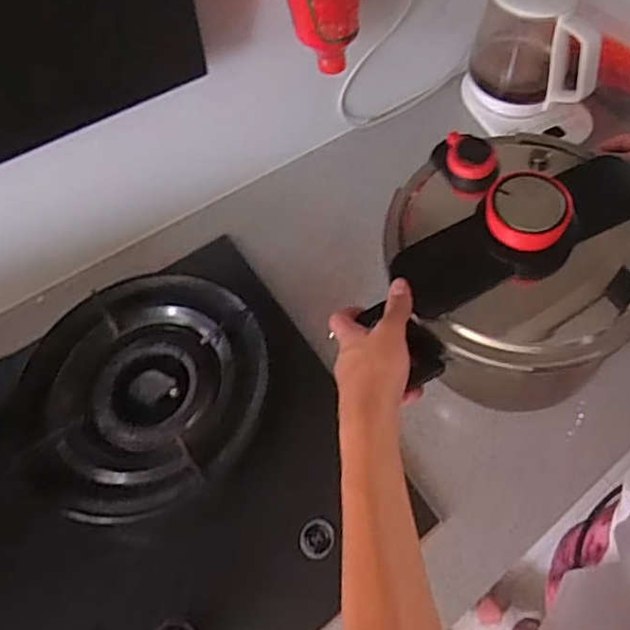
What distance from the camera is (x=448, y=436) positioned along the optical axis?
28.72 inches

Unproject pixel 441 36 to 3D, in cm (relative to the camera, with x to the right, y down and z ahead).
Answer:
(20.4, -45.0, 91.9)

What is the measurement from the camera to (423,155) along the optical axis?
97.7cm

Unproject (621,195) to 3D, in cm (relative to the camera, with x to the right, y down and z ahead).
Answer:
(30.6, -11.8, 57.3)

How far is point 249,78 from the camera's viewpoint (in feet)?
2.795

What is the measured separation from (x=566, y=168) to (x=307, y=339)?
0.387 metres

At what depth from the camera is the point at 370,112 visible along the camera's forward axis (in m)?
0.942

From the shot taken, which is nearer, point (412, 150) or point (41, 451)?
point (41, 451)

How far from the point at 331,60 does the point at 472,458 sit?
19.21 inches

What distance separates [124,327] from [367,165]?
1.415 feet

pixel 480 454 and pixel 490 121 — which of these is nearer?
pixel 480 454

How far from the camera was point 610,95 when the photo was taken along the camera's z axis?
0.870 metres

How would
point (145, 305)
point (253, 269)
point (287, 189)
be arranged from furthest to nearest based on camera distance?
point (287, 189) > point (253, 269) > point (145, 305)

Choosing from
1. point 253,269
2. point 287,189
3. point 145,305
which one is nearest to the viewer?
point 145,305

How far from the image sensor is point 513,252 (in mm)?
542

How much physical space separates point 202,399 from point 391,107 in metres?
0.540

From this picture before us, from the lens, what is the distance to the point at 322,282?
33.37 inches

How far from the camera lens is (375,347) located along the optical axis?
494 millimetres

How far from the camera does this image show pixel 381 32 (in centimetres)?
82.7

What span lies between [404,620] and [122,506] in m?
0.337

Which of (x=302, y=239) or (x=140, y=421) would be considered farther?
(x=302, y=239)

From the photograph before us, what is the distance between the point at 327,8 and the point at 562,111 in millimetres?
445

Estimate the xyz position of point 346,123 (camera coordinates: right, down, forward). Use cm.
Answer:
(5.0, -30.4, 94.2)
